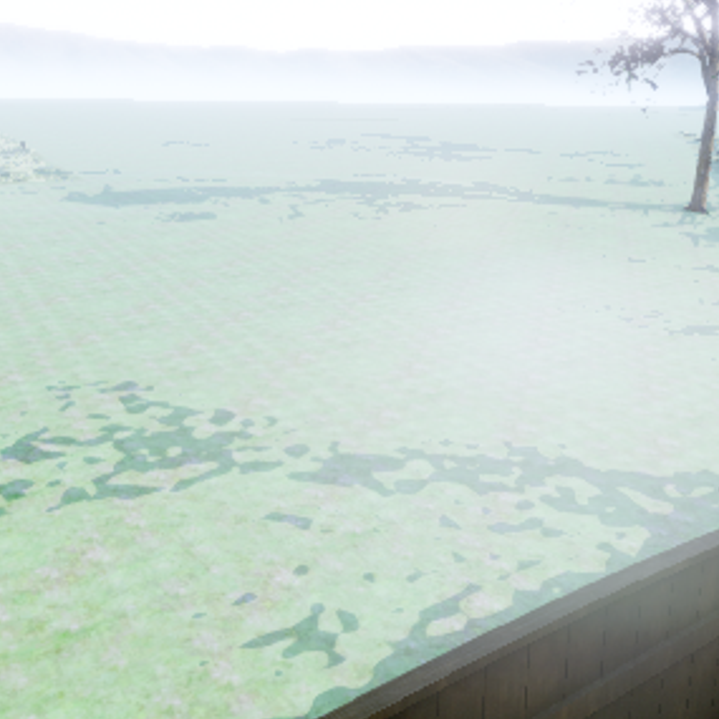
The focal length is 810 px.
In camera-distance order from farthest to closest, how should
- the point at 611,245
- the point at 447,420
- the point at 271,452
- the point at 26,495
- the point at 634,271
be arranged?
the point at 611,245 > the point at 634,271 > the point at 447,420 > the point at 271,452 > the point at 26,495

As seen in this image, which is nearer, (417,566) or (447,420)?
(417,566)

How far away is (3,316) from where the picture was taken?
49.7 ft

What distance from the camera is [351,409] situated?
1112cm

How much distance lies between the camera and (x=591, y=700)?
139 inches

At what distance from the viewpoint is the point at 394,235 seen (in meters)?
21.8

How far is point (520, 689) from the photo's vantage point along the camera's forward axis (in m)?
3.31

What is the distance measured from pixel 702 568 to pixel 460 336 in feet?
33.5

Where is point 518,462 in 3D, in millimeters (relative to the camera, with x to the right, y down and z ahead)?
(1904, 1193, 9579)

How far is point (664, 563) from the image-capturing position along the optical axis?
357cm

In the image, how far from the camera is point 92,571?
7.99 metres

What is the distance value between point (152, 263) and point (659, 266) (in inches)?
464

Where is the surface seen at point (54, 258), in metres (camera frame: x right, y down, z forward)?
(-6.64, -2.37, 19.17)

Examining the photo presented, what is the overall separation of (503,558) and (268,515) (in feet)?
8.02

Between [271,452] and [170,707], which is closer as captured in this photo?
[170,707]

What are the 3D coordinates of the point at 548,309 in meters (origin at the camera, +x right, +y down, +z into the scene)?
(3.71, -1.00, 15.38)

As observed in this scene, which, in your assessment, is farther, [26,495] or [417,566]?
[26,495]

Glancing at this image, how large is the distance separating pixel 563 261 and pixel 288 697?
1468cm

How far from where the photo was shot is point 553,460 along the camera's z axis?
9608 mm

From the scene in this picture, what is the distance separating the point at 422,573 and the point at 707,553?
4243mm

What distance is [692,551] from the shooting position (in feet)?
12.0

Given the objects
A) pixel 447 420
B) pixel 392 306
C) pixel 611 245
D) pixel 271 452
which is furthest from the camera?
pixel 611 245

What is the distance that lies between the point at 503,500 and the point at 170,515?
340 centimetres
